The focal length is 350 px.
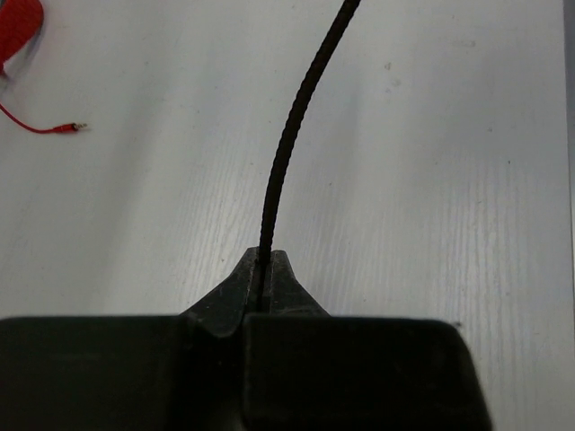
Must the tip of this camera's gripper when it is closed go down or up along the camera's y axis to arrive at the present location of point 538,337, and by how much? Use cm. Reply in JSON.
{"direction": "down", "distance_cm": 4.3}

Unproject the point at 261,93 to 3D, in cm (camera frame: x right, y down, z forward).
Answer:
(-1.4, -9.5, 26.7)

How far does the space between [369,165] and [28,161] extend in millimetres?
293

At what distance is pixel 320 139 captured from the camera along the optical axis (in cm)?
24.2

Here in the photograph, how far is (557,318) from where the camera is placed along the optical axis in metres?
0.18

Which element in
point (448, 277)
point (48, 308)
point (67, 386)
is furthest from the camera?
point (48, 308)

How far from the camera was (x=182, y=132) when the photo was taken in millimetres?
275

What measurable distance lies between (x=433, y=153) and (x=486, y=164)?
3.1 cm

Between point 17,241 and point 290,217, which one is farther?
point 17,241

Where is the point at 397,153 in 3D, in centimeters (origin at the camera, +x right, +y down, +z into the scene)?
(7.5, -4.2, 22.5)

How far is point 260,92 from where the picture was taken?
26.8 cm

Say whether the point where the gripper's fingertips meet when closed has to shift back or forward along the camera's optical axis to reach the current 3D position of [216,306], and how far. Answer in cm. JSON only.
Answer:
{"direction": "back", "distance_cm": 6.3}

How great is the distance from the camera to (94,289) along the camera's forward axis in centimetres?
25.0

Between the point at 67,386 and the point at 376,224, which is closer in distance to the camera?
the point at 67,386

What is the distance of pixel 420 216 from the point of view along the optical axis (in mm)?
209

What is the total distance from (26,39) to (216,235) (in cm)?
30.3

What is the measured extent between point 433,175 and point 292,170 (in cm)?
8.9

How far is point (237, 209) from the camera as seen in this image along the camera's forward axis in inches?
9.50

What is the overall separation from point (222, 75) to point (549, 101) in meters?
0.23

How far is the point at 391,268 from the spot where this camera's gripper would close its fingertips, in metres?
0.09

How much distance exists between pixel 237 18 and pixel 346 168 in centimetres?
17.3

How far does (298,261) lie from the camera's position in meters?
0.22

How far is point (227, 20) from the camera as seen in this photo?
300 mm

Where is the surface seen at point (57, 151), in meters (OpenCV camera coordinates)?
(-0.194, -0.059, 0.304)

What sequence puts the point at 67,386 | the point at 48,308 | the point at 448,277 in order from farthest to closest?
1. the point at 48,308
2. the point at 448,277
3. the point at 67,386

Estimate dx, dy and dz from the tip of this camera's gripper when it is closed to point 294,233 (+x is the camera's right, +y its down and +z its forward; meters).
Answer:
(0.014, -0.007, 0.076)
